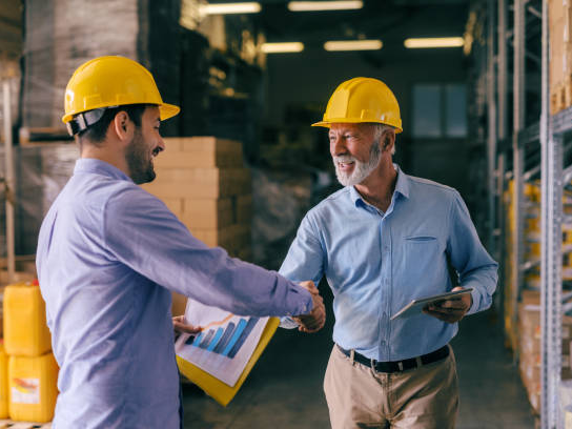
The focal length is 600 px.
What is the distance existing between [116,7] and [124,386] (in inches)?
183

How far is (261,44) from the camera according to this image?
13.9 meters

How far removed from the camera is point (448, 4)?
16.4m

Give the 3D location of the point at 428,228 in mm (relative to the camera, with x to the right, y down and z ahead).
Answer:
(603, 60, 2560)

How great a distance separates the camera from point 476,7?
10.7 m

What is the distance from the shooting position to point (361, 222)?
2.60 m

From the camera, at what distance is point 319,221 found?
104 inches

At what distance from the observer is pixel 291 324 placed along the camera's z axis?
2614 mm

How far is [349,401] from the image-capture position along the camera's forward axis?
2527 millimetres

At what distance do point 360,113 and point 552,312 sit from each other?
2.42 metres

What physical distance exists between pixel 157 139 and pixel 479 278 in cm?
147

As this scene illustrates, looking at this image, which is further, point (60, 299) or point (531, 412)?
point (531, 412)

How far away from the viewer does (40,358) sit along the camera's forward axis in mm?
4505

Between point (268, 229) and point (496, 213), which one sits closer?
point (268, 229)

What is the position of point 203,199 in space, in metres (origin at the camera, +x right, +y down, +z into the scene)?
(-0.80, -0.15, 5.85)

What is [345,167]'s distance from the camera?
2.62 meters

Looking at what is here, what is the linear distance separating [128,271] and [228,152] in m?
4.75

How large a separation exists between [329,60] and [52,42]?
14.7 metres

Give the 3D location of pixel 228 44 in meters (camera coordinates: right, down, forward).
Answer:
(-0.98, -2.92, 10.34)

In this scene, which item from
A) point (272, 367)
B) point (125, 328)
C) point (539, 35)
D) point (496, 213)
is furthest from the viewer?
point (496, 213)

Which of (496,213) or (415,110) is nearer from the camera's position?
(496,213)

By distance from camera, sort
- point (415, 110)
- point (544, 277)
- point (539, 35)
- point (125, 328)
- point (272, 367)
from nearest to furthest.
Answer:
point (125, 328)
point (544, 277)
point (272, 367)
point (539, 35)
point (415, 110)

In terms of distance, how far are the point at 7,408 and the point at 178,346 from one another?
309 centimetres
